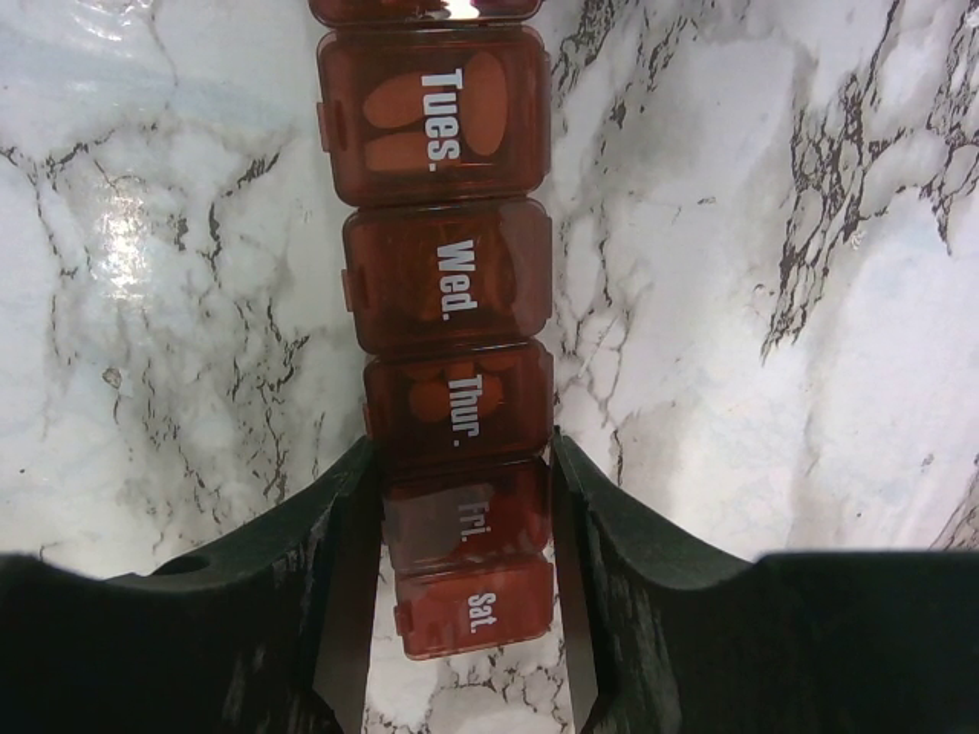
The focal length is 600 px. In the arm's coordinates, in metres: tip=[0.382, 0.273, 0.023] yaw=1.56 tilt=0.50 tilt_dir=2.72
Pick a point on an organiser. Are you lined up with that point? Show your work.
Organiser: pixel (445, 292)
Going straight down, the gripper lands at: (469, 449)
Gap right in the picture ≈ -0.006 m
Gap up in the picture ≈ 0.045 m
Picture right, in the arm's axes = (cos(yaw), sin(yaw)) = (cos(1.56), sin(1.56)) = (0.011, 1.000)
Picture up, in the arm's axes = (-sin(yaw), cos(yaw)) = (-1.000, 0.011)
Move = gap right · picture right + gap up · picture up = -0.006 · (0.011, 1.000) + 0.045 · (-1.000, 0.011) = (-0.045, -0.006) m
Goal = tip + move = (0.382, 0.273) + (-0.045, -0.006) = (0.337, 0.267) m
Distance to move = √((-0.045)² + (-0.006)²) = 0.045 m
Lined up (within 0.02 m)? 0.045 ≥ 0.02, so no
